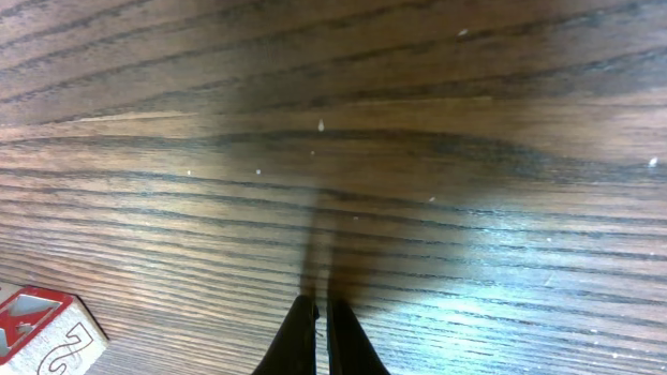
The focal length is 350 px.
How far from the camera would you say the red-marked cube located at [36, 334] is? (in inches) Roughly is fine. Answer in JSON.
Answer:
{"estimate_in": 5}
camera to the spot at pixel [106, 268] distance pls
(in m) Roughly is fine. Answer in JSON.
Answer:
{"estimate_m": 0.12}
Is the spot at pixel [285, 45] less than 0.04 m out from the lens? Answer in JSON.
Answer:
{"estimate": false}
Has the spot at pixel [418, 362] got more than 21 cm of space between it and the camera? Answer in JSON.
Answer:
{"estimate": false}
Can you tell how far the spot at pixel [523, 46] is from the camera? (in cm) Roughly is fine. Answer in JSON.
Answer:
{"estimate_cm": 5}
